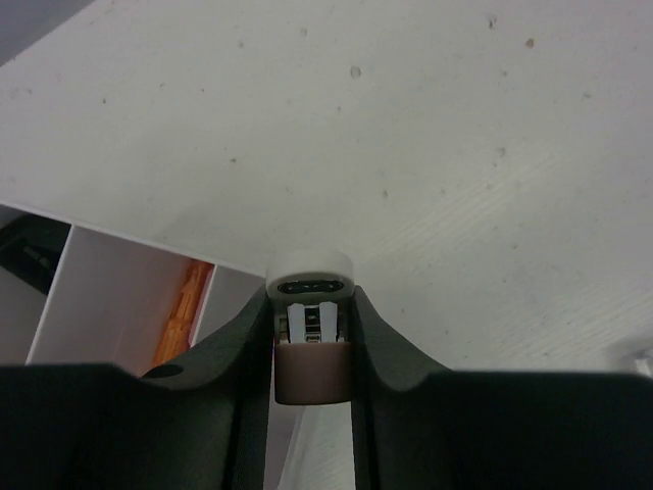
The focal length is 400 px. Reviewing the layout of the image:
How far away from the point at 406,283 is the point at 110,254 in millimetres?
158

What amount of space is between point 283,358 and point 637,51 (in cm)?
27.2

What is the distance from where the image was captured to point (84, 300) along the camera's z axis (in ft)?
0.527

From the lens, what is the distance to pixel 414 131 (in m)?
0.248

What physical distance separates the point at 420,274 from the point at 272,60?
17.1 cm

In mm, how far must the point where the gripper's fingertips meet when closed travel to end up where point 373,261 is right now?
103

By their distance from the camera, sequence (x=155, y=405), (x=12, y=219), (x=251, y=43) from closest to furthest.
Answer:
(x=155, y=405) → (x=12, y=219) → (x=251, y=43)

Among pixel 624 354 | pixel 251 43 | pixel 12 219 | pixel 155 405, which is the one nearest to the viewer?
pixel 155 405

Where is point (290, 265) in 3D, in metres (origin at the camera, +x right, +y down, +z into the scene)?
(-0.013, 0.005, 0.122)

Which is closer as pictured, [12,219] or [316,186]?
[12,219]

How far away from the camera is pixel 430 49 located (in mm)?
251

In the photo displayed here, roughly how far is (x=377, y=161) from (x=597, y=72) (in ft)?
0.463

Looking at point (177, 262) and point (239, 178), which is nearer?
point (177, 262)

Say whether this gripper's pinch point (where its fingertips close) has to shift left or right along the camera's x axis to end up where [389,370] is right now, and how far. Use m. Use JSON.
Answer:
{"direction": "right", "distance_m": 0.019}

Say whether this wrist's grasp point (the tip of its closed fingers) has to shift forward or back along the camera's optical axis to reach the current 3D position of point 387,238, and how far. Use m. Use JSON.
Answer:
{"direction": "forward", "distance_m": 0.096}

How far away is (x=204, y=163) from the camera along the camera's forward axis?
0.266m

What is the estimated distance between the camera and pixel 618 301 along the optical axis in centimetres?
22.3

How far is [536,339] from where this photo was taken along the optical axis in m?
0.227

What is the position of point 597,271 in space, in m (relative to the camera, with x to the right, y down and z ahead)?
(0.152, 0.013, 0.226)

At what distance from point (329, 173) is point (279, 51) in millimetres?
92

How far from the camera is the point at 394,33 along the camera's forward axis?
0.839 ft

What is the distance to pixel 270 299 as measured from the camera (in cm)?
12.8

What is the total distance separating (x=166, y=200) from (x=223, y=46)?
0.113 m

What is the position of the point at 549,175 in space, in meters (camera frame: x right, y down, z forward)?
(0.128, -0.043, 0.234)

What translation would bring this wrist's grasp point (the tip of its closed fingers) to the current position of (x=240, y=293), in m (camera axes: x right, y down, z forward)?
(-0.032, -0.005, 0.023)

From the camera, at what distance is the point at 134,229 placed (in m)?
0.269

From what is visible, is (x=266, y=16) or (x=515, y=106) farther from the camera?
(x=266, y=16)
